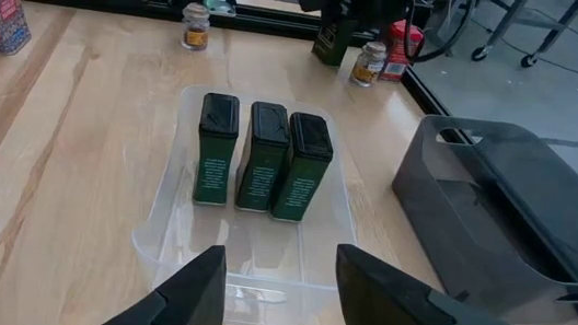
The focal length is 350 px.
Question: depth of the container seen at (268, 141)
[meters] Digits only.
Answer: 0.278

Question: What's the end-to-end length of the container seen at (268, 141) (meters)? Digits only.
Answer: 0.098

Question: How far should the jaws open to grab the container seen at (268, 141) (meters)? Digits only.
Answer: 0.033

